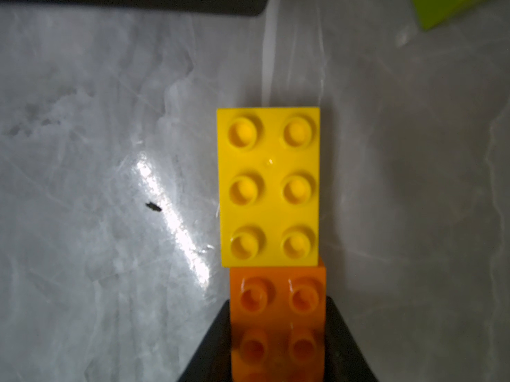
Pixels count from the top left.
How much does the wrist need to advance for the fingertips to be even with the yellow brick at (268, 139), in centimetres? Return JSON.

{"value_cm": 0.6}

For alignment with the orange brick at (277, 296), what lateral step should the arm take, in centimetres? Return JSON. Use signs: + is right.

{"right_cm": 0.2}

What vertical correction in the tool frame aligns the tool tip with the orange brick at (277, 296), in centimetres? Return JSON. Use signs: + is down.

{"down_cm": -2.3}

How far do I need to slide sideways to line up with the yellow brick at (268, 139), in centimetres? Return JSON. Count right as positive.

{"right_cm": -0.1}

